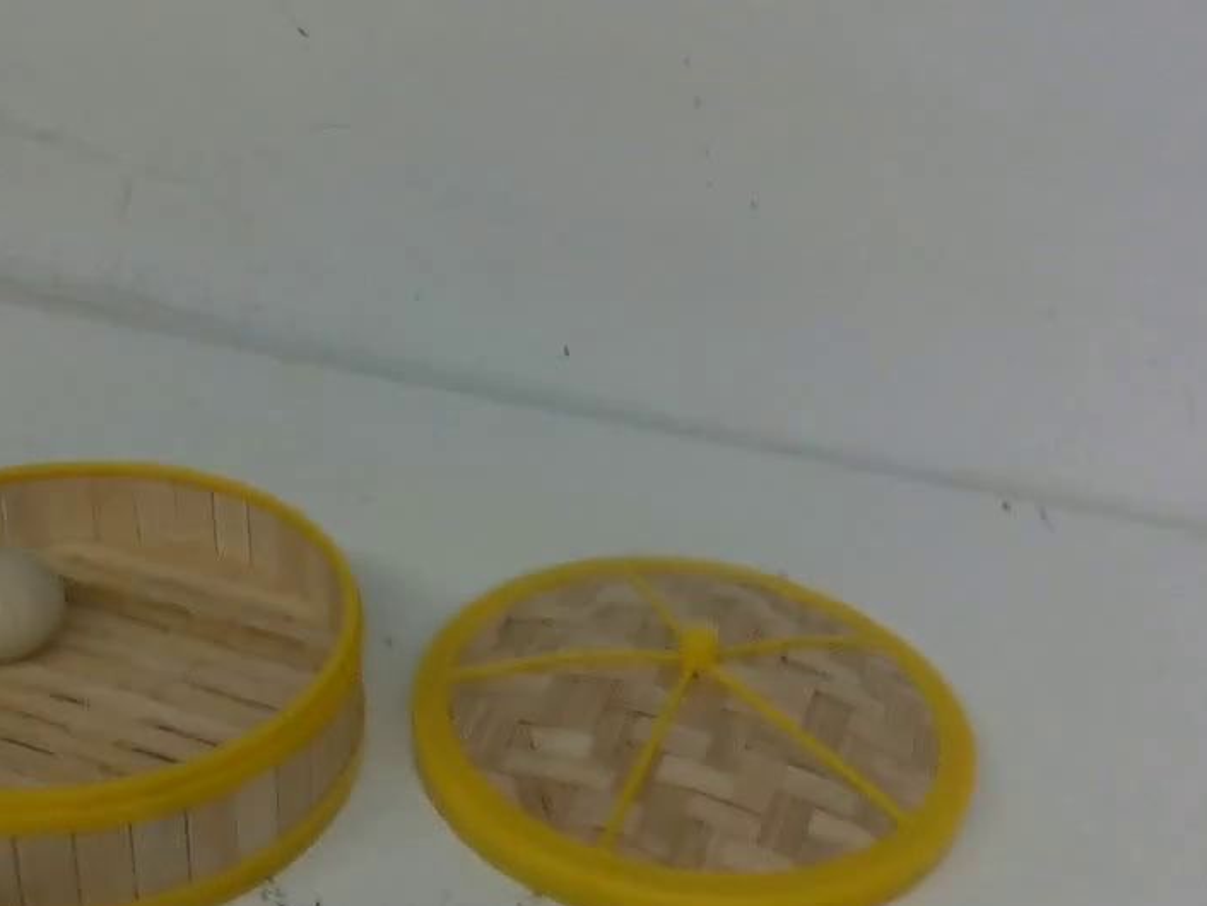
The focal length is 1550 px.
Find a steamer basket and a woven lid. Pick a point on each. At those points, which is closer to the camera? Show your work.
Steamer basket: pixel (64, 792), depth ≈ 49.1 cm
Woven lid: pixel (694, 741), depth ≈ 57.8 cm
Depths: 49.1 < 57.8
Closer: steamer basket
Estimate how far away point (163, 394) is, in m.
0.850
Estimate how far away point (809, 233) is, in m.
0.752
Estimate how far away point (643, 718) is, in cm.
58.5
